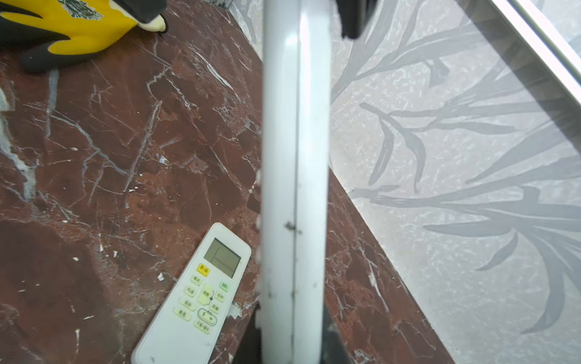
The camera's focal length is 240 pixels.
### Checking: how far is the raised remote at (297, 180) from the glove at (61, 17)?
358 millimetres.

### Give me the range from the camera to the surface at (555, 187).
411 millimetres.

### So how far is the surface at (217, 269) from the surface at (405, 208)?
434 millimetres.

